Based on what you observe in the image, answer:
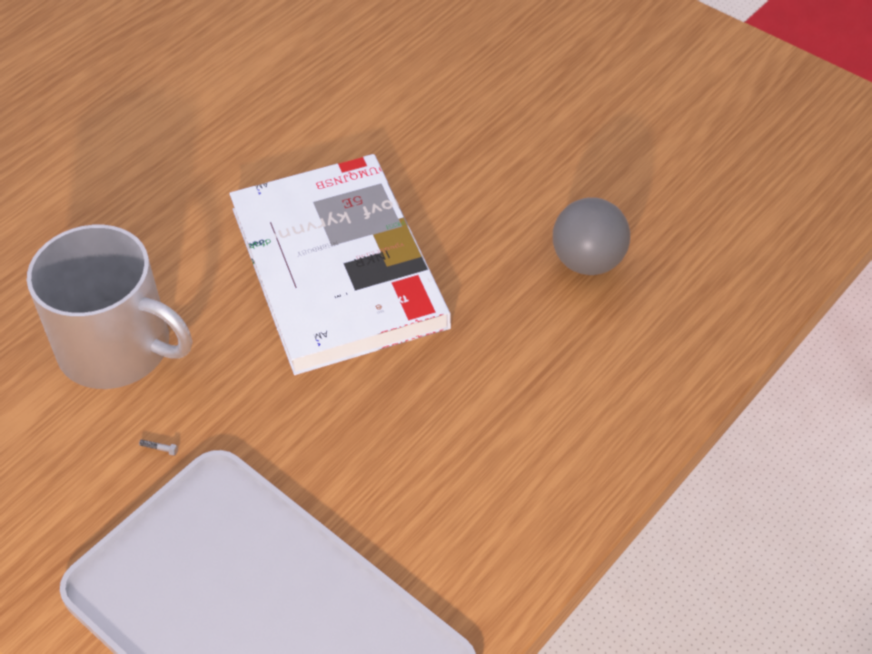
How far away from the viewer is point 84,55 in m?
1.298

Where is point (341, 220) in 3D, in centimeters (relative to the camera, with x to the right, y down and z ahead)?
(-7.8, -8.7, 113.4)

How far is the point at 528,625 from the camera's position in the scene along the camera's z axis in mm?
928

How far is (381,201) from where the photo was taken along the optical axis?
114.6 cm

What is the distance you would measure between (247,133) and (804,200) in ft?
1.592

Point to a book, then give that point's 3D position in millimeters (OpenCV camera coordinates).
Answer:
[338,263], at (-78, -50, 1104)

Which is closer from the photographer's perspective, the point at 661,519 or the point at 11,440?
the point at 11,440

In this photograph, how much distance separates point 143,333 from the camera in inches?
40.71

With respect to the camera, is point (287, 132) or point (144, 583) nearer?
point (144, 583)

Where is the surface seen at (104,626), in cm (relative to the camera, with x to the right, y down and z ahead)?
(-22.3, 20.1, 93.1)

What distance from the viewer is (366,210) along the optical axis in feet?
3.740

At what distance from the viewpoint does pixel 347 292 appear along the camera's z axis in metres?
1.086

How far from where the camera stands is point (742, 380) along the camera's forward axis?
1050mm

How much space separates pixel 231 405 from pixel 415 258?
7.45 inches

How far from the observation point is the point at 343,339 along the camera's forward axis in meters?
1.057

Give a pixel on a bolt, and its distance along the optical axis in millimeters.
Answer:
(160,447), 1016 millimeters

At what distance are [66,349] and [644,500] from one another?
43.7 centimetres

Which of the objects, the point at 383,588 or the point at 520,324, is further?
the point at 520,324

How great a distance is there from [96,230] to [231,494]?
0.227 metres
